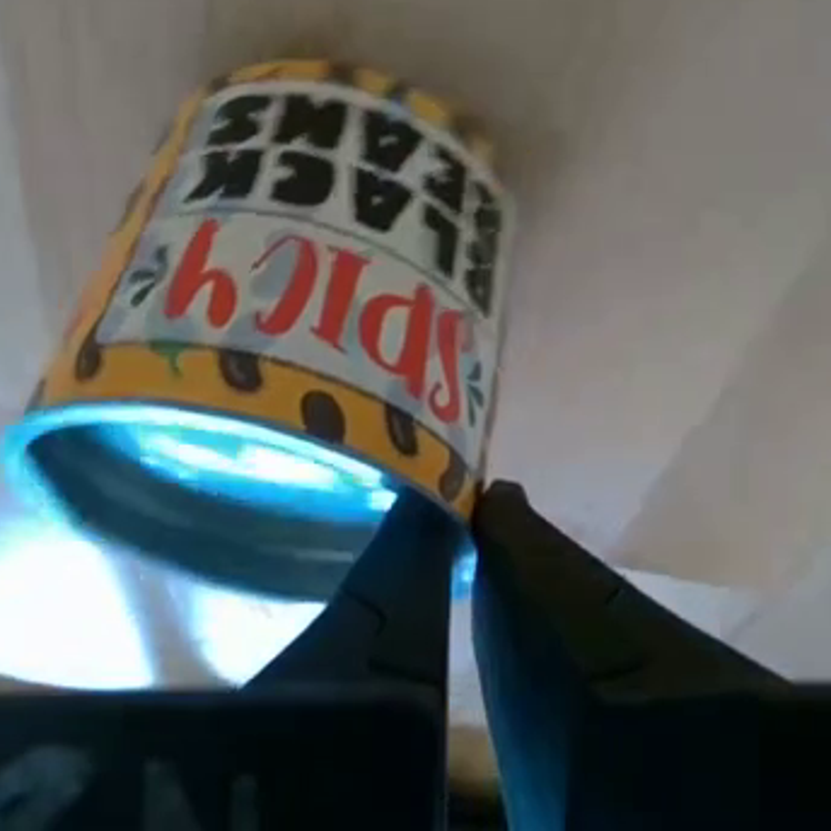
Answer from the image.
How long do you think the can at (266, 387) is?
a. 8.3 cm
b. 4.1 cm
a. 8.3 cm

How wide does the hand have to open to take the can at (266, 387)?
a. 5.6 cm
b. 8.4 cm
a. 5.6 cm

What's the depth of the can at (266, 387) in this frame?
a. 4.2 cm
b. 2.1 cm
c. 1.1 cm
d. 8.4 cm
d. 8.4 cm

